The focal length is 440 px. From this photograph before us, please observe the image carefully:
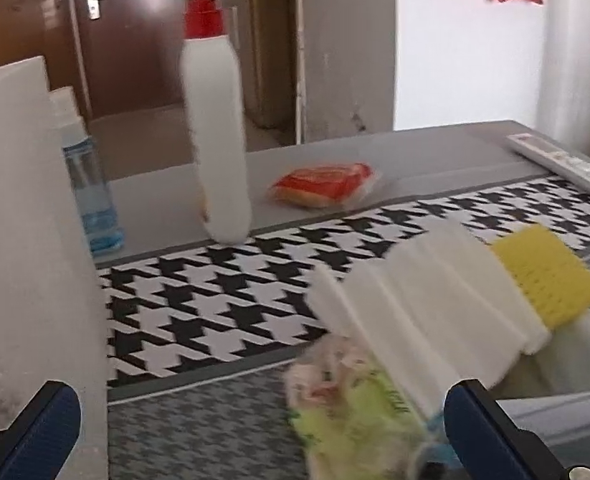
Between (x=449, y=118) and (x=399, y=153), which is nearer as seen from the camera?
(x=399, y=153)

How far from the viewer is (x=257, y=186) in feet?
1.319

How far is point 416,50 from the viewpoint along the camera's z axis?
50.58 inches

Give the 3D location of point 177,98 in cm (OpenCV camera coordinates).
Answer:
(-99.9, -122.9, 358.9)

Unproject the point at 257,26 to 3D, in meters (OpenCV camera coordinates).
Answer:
(-0.210, -1.315, 2.496)

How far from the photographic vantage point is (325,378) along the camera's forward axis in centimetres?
18.3

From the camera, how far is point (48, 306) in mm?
145

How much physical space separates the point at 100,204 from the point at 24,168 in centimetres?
16.5

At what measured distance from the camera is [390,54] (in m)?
1.309

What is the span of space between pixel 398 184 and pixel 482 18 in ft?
4.188

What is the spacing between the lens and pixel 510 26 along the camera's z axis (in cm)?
134.7

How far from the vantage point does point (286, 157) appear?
0.460 meters

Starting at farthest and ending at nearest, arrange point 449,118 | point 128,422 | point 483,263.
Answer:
point 449,118 > point 483,263 > point 128,422

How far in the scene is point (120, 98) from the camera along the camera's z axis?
3394 mm

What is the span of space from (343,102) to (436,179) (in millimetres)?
1382

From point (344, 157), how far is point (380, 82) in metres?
1.073

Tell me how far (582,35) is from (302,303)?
198.9 centimetres

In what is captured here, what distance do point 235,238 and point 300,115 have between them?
1940 millimetres

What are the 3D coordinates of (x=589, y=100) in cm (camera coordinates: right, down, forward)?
(140.9, -66.7, 168.2)

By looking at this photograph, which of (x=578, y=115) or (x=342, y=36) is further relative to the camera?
(x=578, y=115)

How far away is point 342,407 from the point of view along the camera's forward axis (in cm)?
16.8

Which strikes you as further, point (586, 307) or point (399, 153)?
point (399, 153)

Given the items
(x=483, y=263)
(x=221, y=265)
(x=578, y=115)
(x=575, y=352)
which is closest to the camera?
(x=575, y=352)
